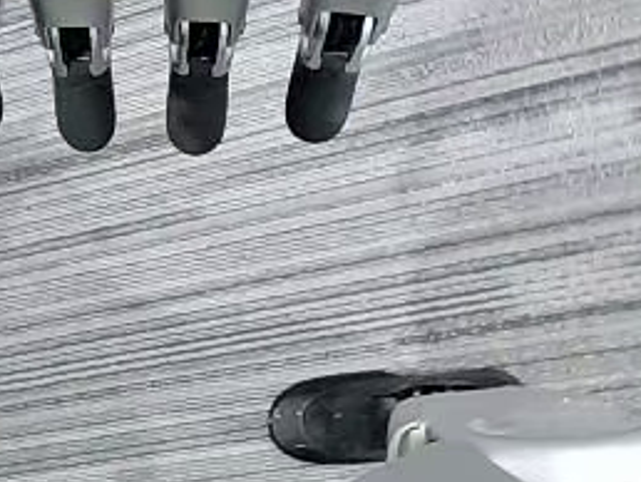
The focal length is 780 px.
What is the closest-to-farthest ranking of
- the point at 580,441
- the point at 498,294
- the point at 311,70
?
the point at 311,70 → the point at 580,441 → the point at 498,294

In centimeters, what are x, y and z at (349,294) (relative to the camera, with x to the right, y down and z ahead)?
(1.9, 4.1, 61.0)

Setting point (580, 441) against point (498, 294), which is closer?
point (580, 441)

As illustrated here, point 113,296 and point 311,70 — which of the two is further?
point 113,296

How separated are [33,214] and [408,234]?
0.30 meters

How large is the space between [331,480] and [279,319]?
0.420 ft

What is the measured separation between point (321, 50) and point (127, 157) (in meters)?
0.49

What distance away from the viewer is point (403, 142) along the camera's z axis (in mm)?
618

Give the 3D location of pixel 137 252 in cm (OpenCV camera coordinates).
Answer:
(-14.8, 0.8, 62.2)

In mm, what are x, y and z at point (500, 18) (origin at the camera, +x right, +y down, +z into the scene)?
(124, -159, 624)

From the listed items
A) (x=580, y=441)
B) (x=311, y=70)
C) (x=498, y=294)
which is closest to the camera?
(x=311, y=70)

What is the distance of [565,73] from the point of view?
617mm

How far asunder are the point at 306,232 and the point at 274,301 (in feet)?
0.19

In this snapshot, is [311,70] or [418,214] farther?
[418,214]

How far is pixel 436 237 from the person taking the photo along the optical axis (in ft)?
2.00

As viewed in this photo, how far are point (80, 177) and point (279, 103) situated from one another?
17.3 centimetres

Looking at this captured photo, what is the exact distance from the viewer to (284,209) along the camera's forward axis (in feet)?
2.03

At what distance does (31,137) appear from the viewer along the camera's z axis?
639 mm

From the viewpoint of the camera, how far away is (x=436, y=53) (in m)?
0.62

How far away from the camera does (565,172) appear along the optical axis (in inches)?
24.03

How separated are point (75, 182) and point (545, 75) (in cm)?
36.3

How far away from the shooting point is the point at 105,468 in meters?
0.61

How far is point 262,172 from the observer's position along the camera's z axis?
622 mm
